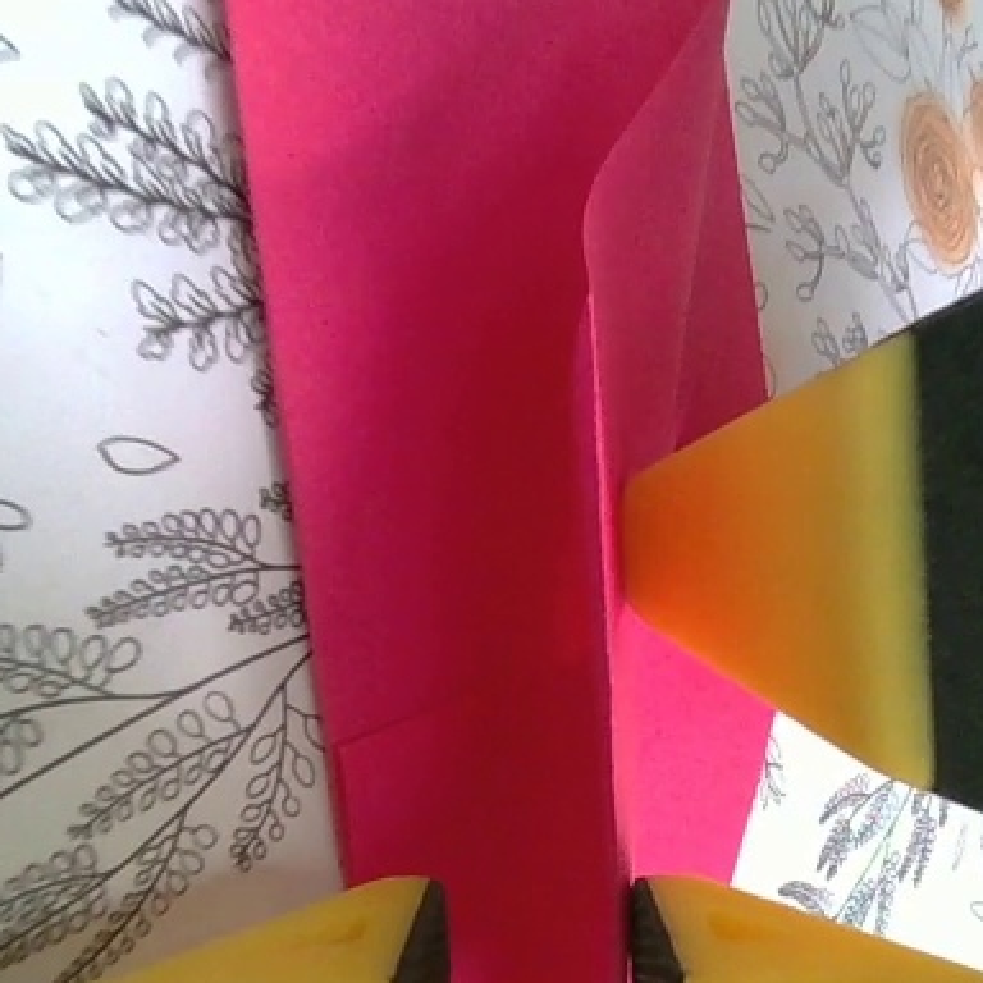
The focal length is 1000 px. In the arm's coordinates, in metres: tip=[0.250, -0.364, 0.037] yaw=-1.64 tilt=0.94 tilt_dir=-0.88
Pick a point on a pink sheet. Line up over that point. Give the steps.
Pink sheet: at (487, 119)
Spot straight below the gripper: (428, 896)
Offset right in the picture ≈ 0.006 m
Offset up in the picture ≈ 0.090 m
Picture right, in the arm's axes = (cos(yaw), sin(yaw)) = (cos(-1.64), sin(-1.64)) = (-0.069, -0.998)
Picture up, in the arm's axes = (-sin(yaw), cos(yaw)) = (0.998, -0.069)
Move = offset right × picture right + offset up × picture up = 0.006 × (-0.069, -0.998) + 0.090 × (0.998, -0.069) = (0.089, -0.012) m
New position = tip + move = (0.250, -0.364) + (0.089, -0.012) = (0.339, -0.376) m
Length of the move = √(0.089² + (-0.012)²) = 0.090 m
Lined up before the move (within 0.02 m)? 0.090 ≥ 0.02, so no
